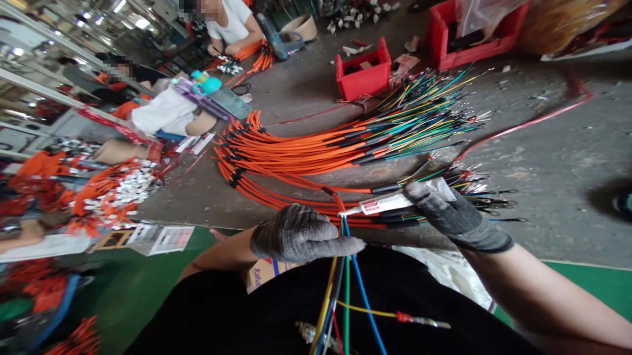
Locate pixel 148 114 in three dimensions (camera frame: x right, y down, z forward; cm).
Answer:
(-74.5, -38.6, 70.0)

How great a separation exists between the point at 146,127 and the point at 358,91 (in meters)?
1.001

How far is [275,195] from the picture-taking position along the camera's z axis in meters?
0.515

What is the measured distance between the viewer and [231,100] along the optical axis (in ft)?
2.332

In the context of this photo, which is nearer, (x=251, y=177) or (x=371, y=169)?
(x=371, y=169)

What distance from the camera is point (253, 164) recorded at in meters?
0.551

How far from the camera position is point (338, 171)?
18.31 inches

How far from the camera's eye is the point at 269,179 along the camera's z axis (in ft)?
1.793

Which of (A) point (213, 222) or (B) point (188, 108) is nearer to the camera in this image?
(A) point (213, 222)

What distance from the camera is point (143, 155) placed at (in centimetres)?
103.0

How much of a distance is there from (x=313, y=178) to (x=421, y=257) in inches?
14.62

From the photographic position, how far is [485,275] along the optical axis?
0.683ft

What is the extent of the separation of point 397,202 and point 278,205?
0.369 meters

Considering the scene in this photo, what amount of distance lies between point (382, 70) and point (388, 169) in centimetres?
39.8

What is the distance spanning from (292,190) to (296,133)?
297mm

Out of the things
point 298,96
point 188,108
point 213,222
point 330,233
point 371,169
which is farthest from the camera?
point 188,108

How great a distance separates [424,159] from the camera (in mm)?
394

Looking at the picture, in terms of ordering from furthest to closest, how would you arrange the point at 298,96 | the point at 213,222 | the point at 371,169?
the point at 298,96 > the point at 213,222 > the point at 371,169

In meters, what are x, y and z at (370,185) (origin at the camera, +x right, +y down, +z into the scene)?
(0.149, 0.026, 0.403)

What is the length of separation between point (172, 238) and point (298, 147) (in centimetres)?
192.3

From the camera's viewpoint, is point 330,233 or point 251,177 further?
point 251,177

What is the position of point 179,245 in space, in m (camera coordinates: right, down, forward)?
(-1.364, 0.909, 1.569)

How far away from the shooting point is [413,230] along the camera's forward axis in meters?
0.331
